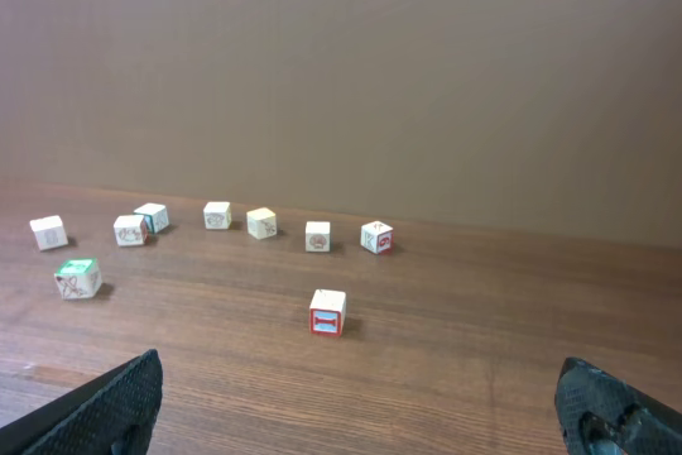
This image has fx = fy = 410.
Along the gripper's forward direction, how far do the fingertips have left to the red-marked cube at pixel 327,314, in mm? 237 millimeters along the approach axis.
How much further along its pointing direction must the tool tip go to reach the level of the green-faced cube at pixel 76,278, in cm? Roughly 27.5 centimeters.
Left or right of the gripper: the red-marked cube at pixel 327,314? The answer is left.
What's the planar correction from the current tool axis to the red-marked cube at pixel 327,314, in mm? The in-plane displacement from the gripper axis to the red-marked cube at pixel 327,314 amounts to 31 millimeters to the left and 158 millimeters down.
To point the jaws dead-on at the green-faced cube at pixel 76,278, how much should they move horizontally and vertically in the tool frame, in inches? Go 11.3 inches to the left and 5.7 inches down.
